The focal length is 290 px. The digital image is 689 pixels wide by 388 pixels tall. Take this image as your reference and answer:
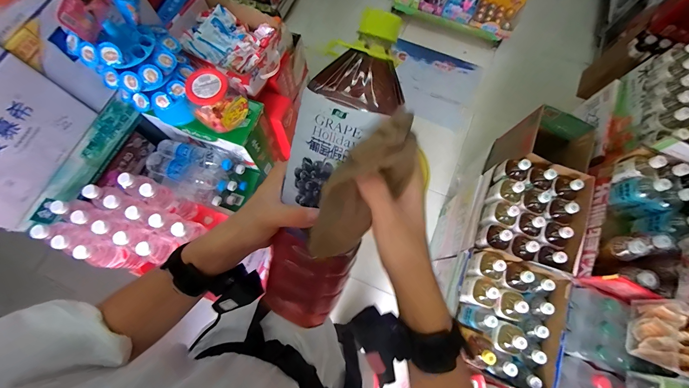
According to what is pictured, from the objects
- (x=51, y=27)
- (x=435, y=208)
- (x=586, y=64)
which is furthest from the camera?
(x=586, y=64)

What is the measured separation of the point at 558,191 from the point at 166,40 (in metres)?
1.211

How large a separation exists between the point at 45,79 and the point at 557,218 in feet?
4.675

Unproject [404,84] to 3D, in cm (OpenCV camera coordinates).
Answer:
(36.1, -65.3, 173.4)

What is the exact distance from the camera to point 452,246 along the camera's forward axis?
1.182 m

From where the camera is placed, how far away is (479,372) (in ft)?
2.747

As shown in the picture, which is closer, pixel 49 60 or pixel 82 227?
pixel 49 60

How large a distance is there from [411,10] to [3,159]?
1.934 metres

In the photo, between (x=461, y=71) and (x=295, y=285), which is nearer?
(x=295, y=285)

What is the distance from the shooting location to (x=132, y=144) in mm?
934

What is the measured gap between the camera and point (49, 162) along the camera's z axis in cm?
69.7

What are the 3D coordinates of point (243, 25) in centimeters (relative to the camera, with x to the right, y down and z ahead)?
(-32.2, -53.7, 92.1)

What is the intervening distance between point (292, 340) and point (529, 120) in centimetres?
109.9

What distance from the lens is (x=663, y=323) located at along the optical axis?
65.3cm

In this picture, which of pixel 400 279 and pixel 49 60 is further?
pixel 49 60

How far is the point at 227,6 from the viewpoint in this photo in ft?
3.008

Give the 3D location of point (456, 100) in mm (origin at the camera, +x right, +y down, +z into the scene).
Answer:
(678, -563, 1747)

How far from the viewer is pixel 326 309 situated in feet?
1.018

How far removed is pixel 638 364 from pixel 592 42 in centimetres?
202.5

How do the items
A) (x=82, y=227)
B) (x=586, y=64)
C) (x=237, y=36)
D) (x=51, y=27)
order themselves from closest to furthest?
(x=51, y=27) → (x=82, y=227) → (x=237, y=36) → (x=586, y=64)

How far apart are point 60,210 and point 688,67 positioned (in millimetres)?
1780

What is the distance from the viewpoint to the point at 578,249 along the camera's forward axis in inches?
33.41
